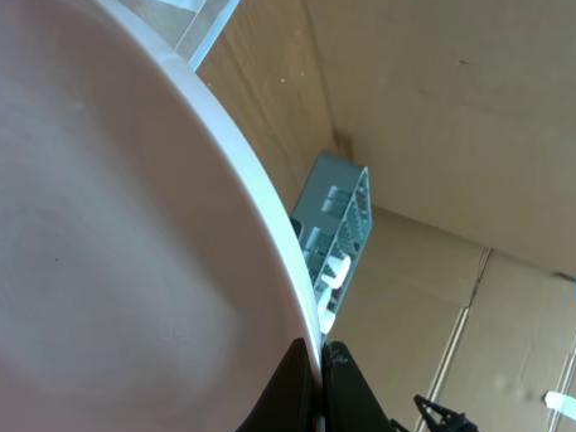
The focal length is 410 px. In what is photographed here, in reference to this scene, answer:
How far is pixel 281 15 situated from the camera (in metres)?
0.516

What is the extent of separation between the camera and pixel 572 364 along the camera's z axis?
106.2 centimetres

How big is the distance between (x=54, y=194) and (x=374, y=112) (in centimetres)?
70.3

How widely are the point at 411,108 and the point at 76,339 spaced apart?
0.655 meters

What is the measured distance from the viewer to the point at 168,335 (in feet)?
0.407

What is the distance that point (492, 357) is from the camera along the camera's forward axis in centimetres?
111.6

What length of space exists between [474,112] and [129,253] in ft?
2.035

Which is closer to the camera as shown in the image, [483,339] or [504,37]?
[504,37]

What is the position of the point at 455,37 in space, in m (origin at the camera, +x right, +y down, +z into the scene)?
(0.209, -0.223, 0.492)

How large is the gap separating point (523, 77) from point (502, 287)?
2.729ft

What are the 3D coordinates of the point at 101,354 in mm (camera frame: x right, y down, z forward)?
(-59, 44, 135)

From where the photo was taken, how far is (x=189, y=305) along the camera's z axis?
4.61 inches

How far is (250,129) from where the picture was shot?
551 millimetres

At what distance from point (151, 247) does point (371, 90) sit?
2.104ft

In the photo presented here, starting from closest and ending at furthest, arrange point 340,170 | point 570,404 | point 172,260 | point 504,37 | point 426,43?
point 172,260
point 504,37
point 426,43
point 340,170
point 570,404

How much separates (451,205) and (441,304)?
1.124 feet

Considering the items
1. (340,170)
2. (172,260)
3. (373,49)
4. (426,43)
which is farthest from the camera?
(340,170)

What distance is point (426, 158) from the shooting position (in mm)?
826

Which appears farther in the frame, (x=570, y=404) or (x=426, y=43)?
(x=570, y=404)

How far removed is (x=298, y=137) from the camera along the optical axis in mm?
722

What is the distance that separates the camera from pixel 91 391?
0.457 ft

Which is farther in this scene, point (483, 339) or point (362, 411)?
point (483, 339)

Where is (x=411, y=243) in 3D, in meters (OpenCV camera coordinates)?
(0.384, 0.086, 1.247)
